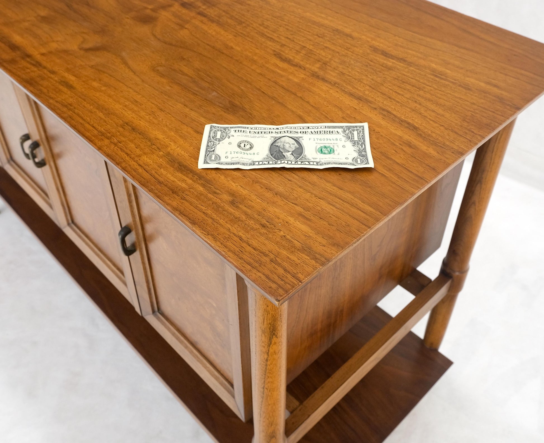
Q1. Out of the turned wooden leg at (x=468, y=229) and the one dollar bill at (x=286, y=146), which one is the farther away?
A) the one dollar bill B) the turned wooden leg
A1. B

Q2. distance from the surface at (x=80, y=301) to the turned wooden leg at (x=468, y=229)?
A) 205 cm B) 31 cm C) 59 cm D) 110 cm
A2. C

Q3. Give me the depth of the surface at (x=80, y=301).
A) 202 cm B) 124 cm
A3. B

Q4. Quick one: depth of the recessed wood panel at (x=365, y=274)?
A) 51 cm B) 91 cm C) 160 cm
A4. B

Q5. How far away from the viewer does the surface at (x=537, y=88) sit?
A) 84 cm B) 124 cm C) 57 cm D) 182 cm
A5. A

Q6. what is distance between the cabinet door panel at (x=188, y=296) and the recessed wood panel at (x=365, y=274)
A) 20 cm B) 33 cm
A6. A

